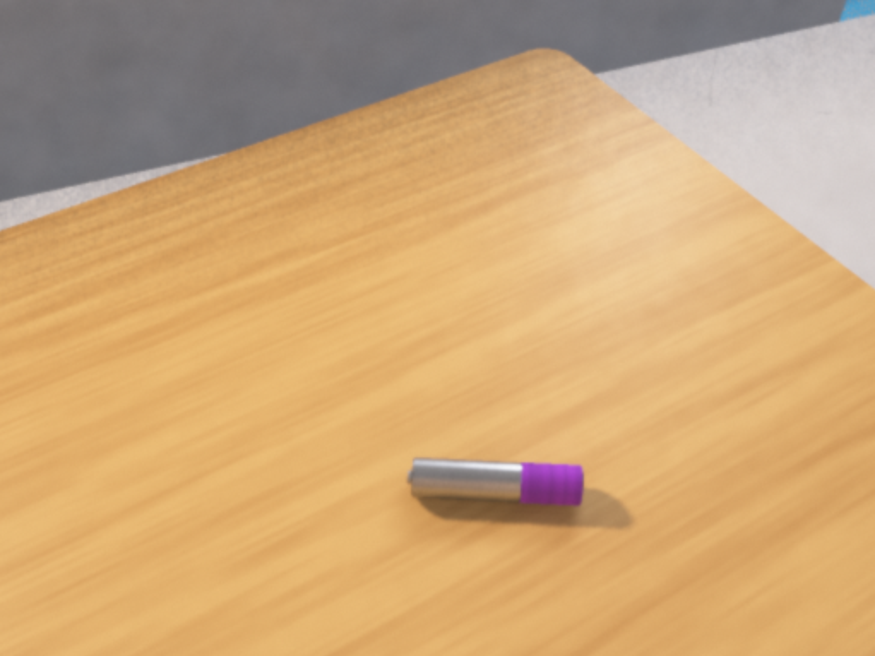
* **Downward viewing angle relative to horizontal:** 47 degrees
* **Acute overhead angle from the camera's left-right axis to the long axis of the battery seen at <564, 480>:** 3 degrees
